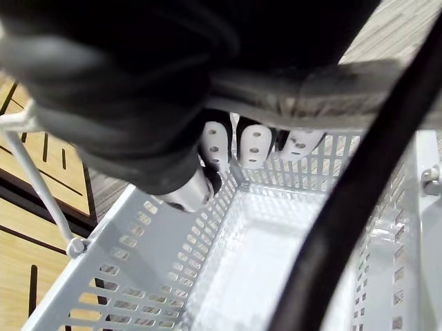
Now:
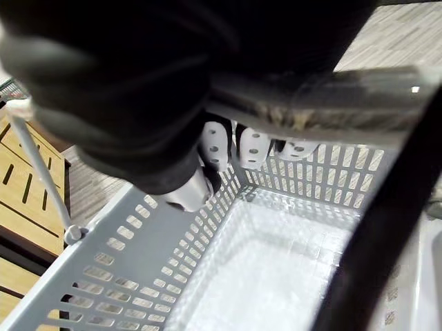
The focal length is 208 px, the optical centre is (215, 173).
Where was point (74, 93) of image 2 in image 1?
on the gripper
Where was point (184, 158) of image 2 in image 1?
on the gripper
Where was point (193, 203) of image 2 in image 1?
on the gripper
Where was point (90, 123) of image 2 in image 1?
on the gripper
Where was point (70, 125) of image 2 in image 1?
on the gripper
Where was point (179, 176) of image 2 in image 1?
on the gripper
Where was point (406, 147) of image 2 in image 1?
on the gripper
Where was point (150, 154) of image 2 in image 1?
on the gripper
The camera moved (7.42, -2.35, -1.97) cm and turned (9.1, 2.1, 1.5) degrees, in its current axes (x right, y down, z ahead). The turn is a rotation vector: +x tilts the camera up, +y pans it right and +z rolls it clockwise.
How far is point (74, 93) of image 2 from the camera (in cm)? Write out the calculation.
Match in image 1: it moves with the camera, so can't triangulate
Depth ≈ 4.8 cm
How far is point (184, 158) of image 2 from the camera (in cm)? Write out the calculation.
Match in image 1: it moves with the camera, so can't triangulate
Depth ≈ 7.5 cm
